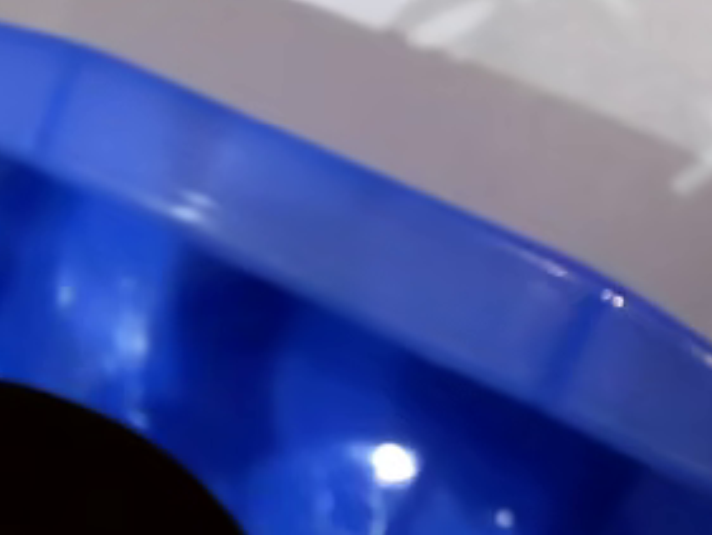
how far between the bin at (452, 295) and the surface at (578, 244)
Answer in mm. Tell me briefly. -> approx 57 mm
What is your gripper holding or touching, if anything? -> I can't tell; no clear grip is visible.
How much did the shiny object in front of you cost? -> I can't tell from the photo.
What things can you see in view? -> I see a glossy blue object with a rim, a dark black rounded shape in the lower left corner, and a grey and whitish background.
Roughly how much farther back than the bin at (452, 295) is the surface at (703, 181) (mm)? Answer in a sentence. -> The surface at (703, 181) sits 48 mm further back.
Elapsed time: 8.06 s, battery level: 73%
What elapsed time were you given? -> 8.06 s
